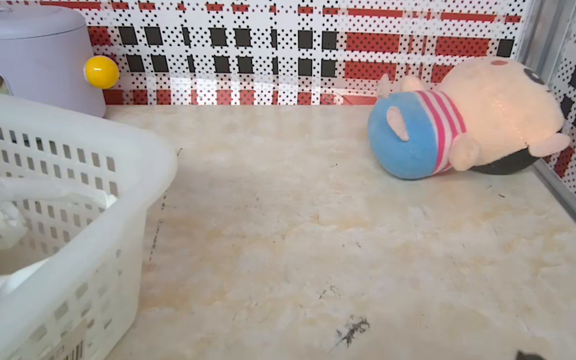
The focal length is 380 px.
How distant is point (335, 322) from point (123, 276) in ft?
0.415

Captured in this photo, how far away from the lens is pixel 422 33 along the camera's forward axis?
1.520ft

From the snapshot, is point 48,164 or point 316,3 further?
point 316,3

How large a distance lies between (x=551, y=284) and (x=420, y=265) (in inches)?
3.68

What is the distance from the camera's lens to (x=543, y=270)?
26.6 cm

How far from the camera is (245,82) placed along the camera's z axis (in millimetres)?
524

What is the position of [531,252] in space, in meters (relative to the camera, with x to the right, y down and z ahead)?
(0.192, 0.053, 0.281)

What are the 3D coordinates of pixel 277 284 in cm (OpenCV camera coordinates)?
(-0.6, 6.7, 26.4)

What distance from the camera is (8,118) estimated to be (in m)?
0.251

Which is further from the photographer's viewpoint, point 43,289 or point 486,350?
point 486,350

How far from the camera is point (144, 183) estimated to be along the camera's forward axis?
18.6 cm

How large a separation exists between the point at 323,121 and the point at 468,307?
0.264 metres

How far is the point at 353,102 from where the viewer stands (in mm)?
513

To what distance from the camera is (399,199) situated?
0.333m

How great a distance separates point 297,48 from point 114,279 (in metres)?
0.375

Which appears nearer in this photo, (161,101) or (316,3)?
(316,3)

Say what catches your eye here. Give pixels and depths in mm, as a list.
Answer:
- pink plush (467, 118): 319 mm

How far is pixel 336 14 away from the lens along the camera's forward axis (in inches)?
18.28
